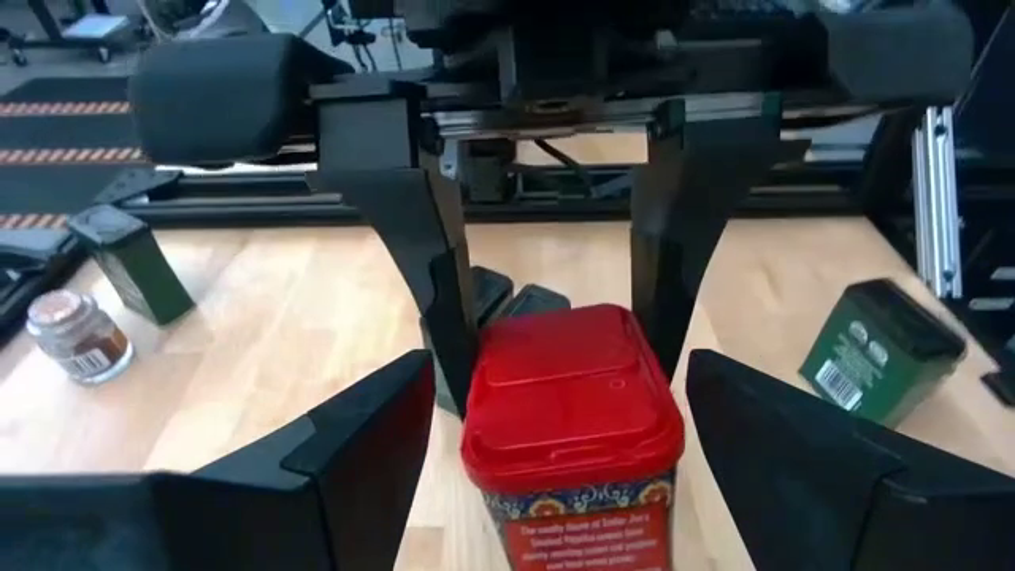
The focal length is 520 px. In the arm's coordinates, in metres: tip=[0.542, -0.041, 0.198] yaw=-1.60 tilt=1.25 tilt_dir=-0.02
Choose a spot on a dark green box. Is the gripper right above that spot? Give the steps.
Dark green box: at (880, 349)
Spot straight below the gripper: (558, 399)
Error right in the picture ~ 0.190 m
Error up in the picture ~ 0.128 m
Picture right, in the arm's axes = (cos(yaw), sin(yaw)) = (cos(-1.60), sin(-1.60)) = (-0.029, -1.000)
Picture up, in the arm's axes = (-sin(yaw), cos(yaw)) = (1.000, -0.029)
Move = error right * picture right + error up * picture up = 0.190 * (-0.029, -1.000) + 0.128 * (1.000, -0.029) = (0.122, -0.194) m
New position = tip + move = (0.542, -0.041) + (0.122, -0.194) = (0.664, -0.235) m
Length of the move = sqrt(0.122**2 + (-0.194)**2) = 0.229 m
Lined up (within 0.02 m)? 0.229 >= 0.02, so no
